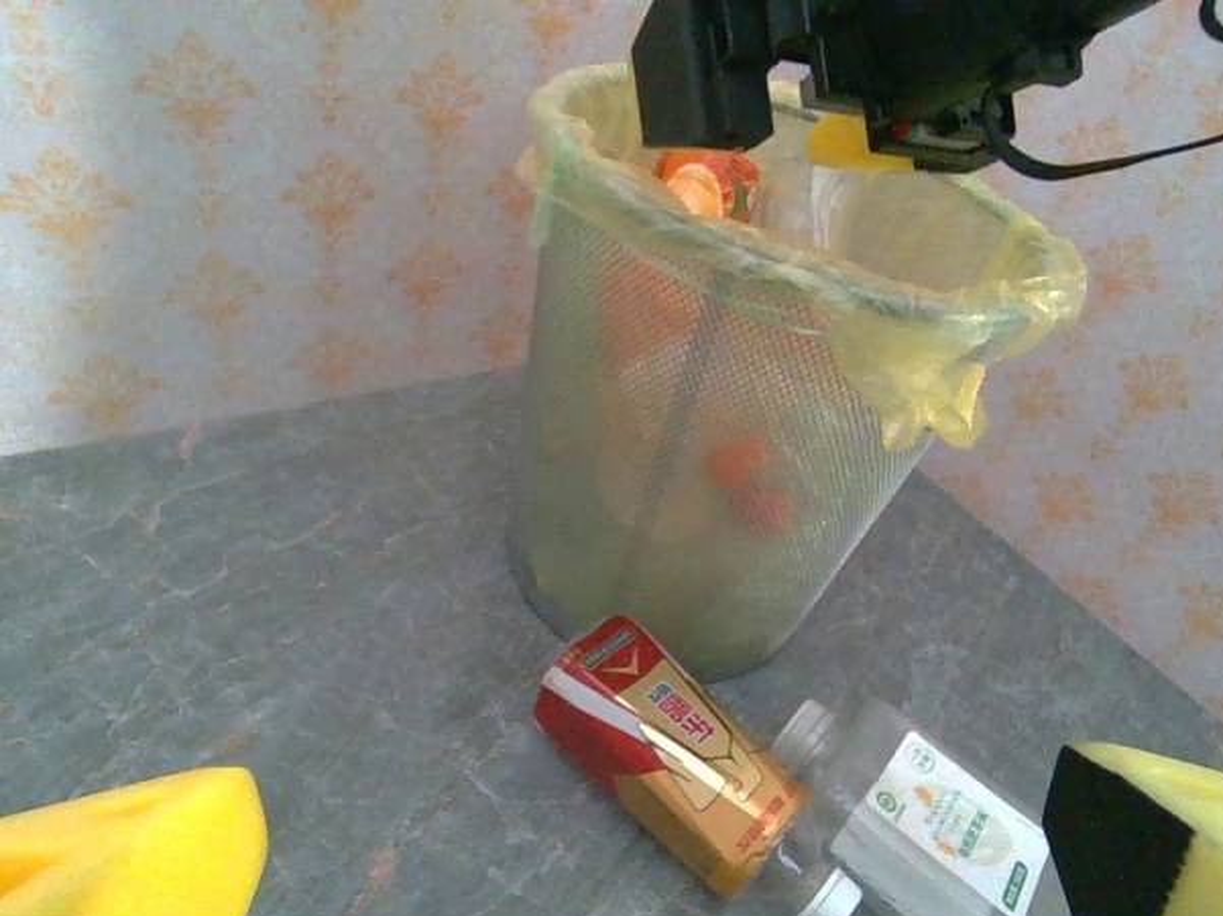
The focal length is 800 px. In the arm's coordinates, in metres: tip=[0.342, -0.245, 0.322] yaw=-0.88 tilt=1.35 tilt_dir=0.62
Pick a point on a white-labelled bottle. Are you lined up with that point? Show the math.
White-labelled bottle: pixel (947, 855)
Where the gripper would land if lowered vertically: below the picture
Gap right in the picture: about 0.221 m
Gap up in the picture: about 0.139 m
Picture right, in the arm's axes = (cos(yaw), sin(yaw)) = (cos(-0.88), sin(-0.88)) = (0.637, -0.771)
Picture up, in the arm's axes = (-sin(yaw), cos(yaw)) = (0.771, 0.637)
Move = gap right * picture right + gap up * picture up = 0.221 * (0.637, -0.771) + 0.139 * (0.771, 0.637) = (0.248, -0.082) m
Target = tip + move = (0.342, -0.245) + (0.248, -0.082) = (0.590, -0.327) m
Length of the move = sqrt(0.248^2 + (-0.082)^2) = 0.261 m
Lined up (within 0.02 m)? 0.261 >= 0.02, so no
